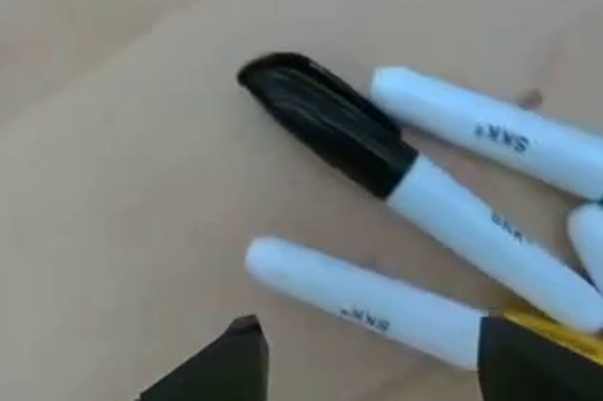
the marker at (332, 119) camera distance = 12.8 centimeters.
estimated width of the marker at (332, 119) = 1.3 centimeters.
